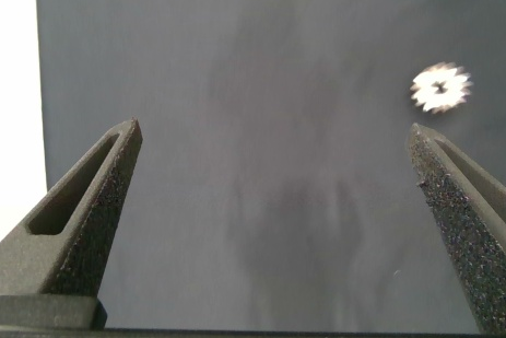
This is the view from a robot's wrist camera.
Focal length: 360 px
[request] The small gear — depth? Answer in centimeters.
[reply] 31.5 centimeters.
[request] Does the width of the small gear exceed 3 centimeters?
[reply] Yes.
